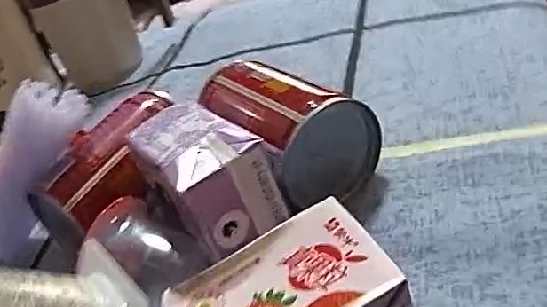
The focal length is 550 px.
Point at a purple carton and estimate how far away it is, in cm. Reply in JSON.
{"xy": [209, 165], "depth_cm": 19.2}
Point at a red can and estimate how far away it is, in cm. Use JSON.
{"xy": [327, 137], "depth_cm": 21.7}
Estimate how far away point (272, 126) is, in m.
0.214
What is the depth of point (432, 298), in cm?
18.7
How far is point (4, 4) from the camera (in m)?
0.387
